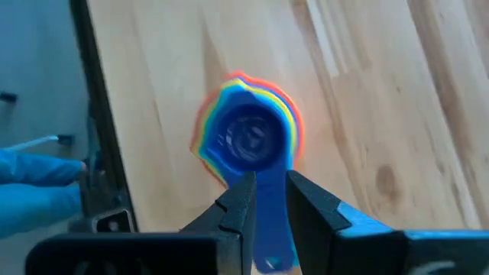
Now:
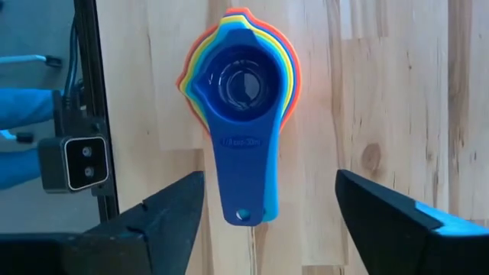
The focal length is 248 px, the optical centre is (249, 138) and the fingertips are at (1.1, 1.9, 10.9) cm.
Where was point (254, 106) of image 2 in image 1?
[264, 156]
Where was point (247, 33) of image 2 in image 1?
[246, 94]
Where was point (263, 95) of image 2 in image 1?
[271, 144]
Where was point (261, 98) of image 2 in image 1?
[269, 147]
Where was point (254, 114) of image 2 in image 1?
[265, 164]
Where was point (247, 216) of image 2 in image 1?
[278, 263]
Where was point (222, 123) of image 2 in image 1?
[238, 177]
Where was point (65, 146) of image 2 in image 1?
[94, 225]
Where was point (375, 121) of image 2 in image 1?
[379, 145]
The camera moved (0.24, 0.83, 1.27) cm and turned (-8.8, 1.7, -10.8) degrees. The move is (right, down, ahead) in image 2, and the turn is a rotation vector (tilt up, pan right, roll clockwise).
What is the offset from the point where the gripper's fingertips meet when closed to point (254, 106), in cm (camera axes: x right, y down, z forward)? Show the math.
Match in image 1: (264, 156)
Lens distortion: small
With the camera's turn undone = (264, 156) rotated by (8.8, -1.7, 10.8) degrees = (257, 120)
Shift in y = 120 − 106 = 14 px
Pixels from centre = 120 − 138 = -18 px
Depth = (focal length × move down − pixels from centre × move ahead) ÷ shift = (248 × 0.83 − (-18) × 1.27) ÷ 14 = (205.84 − (-22.86)) ÷ 14 = 228.7 ÷ 14 = 16.3 cm
Right of the camera = (x − centre x) × depth ÷ focal length = (254 − 249) × 16.3 ÷ 248 = 0.3 cm
Down from the camera = (y − centre y) × depth ÷ focal length = (106 − 138) × 16.3 ÷ 248 = -2.1 cm
Offset = (right, down, depth) − fingertips = (0.3, -2.1, 16.3) − (1.1, 1.9, 10.9) = (-0.8, -4.0, 5.4) cm
Would closing now pinch that exact spot? no
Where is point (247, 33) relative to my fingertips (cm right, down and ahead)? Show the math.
Match in image 1: (246, 94)
Lens distortion: small
With the camera's turn undone = (246, 94) rotated by (8.8, -1.7, 10.8) degrees = (251, 53)
Shift in y = 53 − 33 = 20 px
Pixels from centre = 53 − 138 = -85 px
Depth = (focal length × move down − pixels from centre × move ahead) ÷ shift = (248 × 0.83 − (-85) × 1.27) ÷ 20 = (205.84 − (-107.95)) ÷ 20 = 313.79 ÷ 20 = 15.7 cm
Right of the camera = (x − centre x) × depth ÷ focal length = (247 − 249) × 15.7 ÷ 248 = -0.1 cm
Down from the camera = (y − centre y) × depth ÷ focal length = (33 − 138) × 15.7 ÷ 248 = -6.6 cm
Offset = (right, down, depth) − fingertips = (-0.1, -6.6, 15.7) − (1.1, 1.9, 10.9) = (-1.2, -8.5, 4.8) cm
Would closing now pinch that exact spot? no
